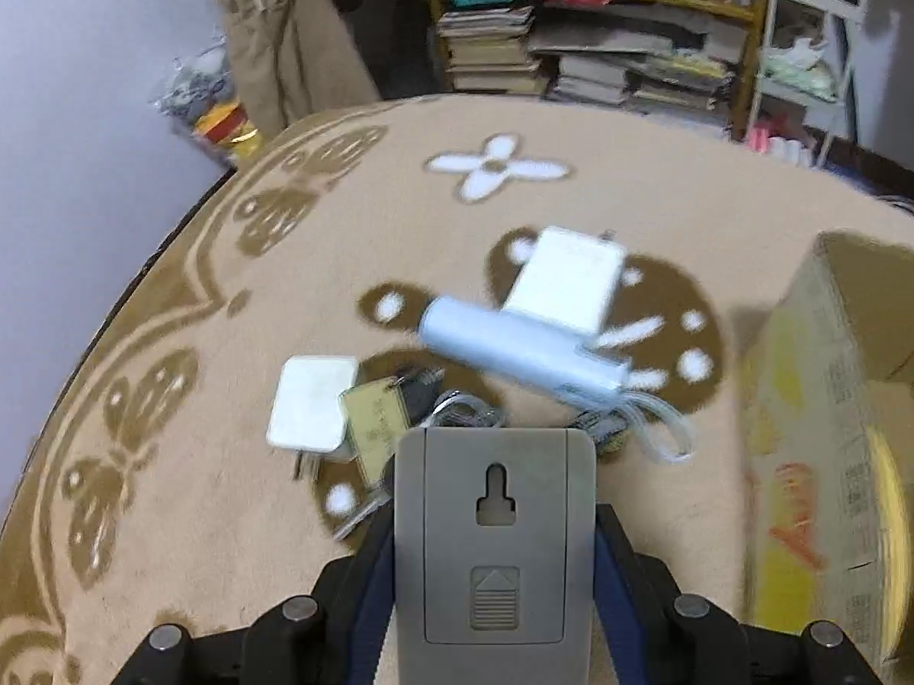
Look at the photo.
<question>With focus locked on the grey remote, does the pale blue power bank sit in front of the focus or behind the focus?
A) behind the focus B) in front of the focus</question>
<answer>A</answer>
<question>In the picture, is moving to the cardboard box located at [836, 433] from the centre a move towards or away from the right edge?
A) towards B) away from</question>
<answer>A</answer>
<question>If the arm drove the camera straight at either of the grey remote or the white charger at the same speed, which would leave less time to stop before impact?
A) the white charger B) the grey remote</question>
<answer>B</answer>
